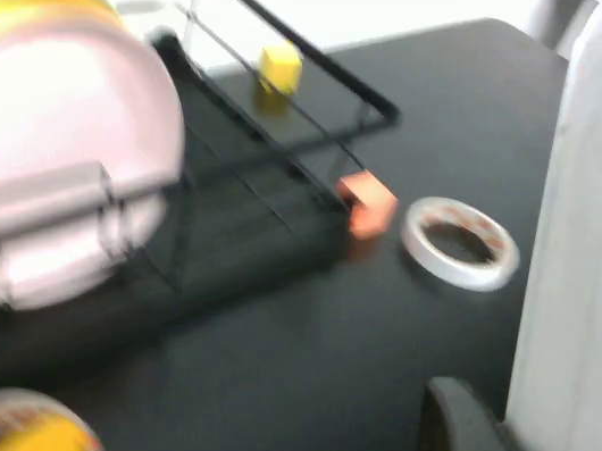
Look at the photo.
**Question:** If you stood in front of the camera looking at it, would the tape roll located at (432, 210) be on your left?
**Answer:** yes

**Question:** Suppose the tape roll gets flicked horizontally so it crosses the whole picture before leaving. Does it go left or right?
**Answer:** left

